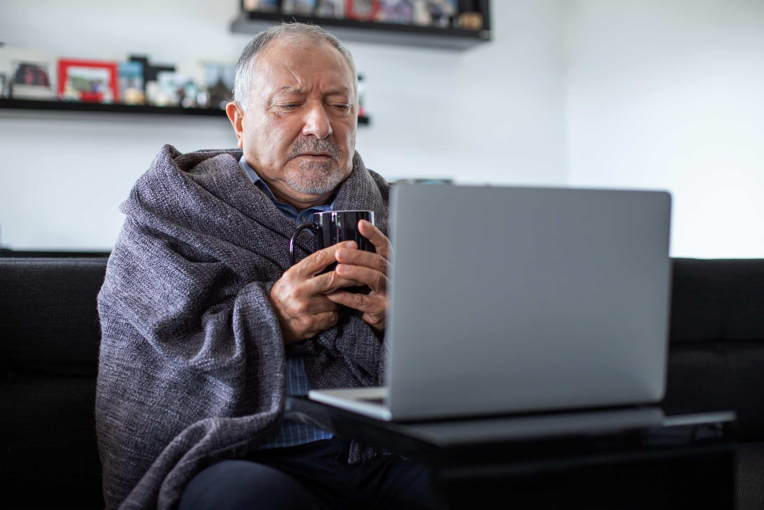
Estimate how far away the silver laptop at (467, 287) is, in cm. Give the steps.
Edges: (312, 391), (656, 401)
True span ≈ 35.1 cm
Span in pixels = √((656 - 312)² + (401 - 391)²) = 344 px
Focal length ≈ 690 px
Depth = focal length · true span / span in pixels = 690 · 35.1 / 344 = 70.4 cm
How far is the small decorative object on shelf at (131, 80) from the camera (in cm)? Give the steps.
Edges: (129, 60), (132, 104)
True span ≈ 19.9 cm
Span in pixels = √((132 - 129)² + (104 - 60)²) = 44 px
Depth = focal length · true span / span in pixels = 690 · 19.9 / 44 = 312.1 cm
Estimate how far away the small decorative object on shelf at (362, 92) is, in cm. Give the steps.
Edges: (361, 73), (362, 117)
True span ≈ 22.3 cm
Span in pixels = √((362 - 361)² + (117 - 73)²) = 44 px
Depth = focal length · true span / span in pixels = 690 · 22.3 / 44 = 349.7 cm
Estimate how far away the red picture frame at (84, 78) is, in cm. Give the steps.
Edges: (57, 78), (118, 83)
True span ≈ 27.3 cm
Span in pixels = √((118 - 57)² + (83 - 78)²) = 61 px
Depth = focal length · true span / span in pixels = 690 · 27.3 / 61 = 308.8 cm
